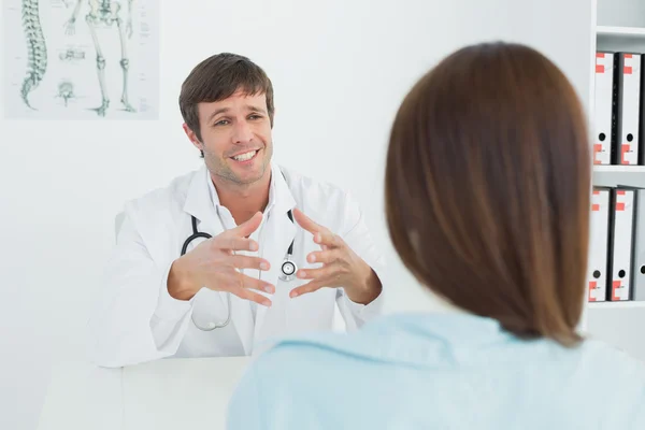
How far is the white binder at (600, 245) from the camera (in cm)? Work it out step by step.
Endpoints: (601, 188), (596, 301)
Real size ≈ 34.3 cm
Size in the image = sqrt((601 - 596)^2 + (301 - 188)^2) = 113 px
Focal length ≈ 750 px
Depth = focal length * real size / size in the image = 750 * 34.3 / 113 = 227.7 cm
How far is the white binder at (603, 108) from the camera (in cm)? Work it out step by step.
Endpoints: (605, 52), (601, 165)
Real size ≈ 33.4 cm
Size in the image = sqrt((605 - 601)^2 + (165 - 52)^2) = 113 px
Depth = focal length * real size / size in the image = 750 * 33.4 / 113 = 221.7 cm
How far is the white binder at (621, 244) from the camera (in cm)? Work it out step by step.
Endpoints: (624, 189), (620, 300)
Real size ≈ 33.8 cm
Size in the image = sqrt((624 - 620)^2 + (300 - 189)^2) = 111 px
Depth = focal length * real size / size in the image = 750 * 33.8 / 111 = 228.4 cm
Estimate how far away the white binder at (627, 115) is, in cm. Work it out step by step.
Endpoints: (631, 53), (626, 165)
Real size ≈ 33.3 cm
Size in the image = sqrt((631 - 626)^2 + (165 - 53)^2) = 112 px
Depth = focal length * real size / size in the image = 750 * 33.3 / 112 = 223.0 cm
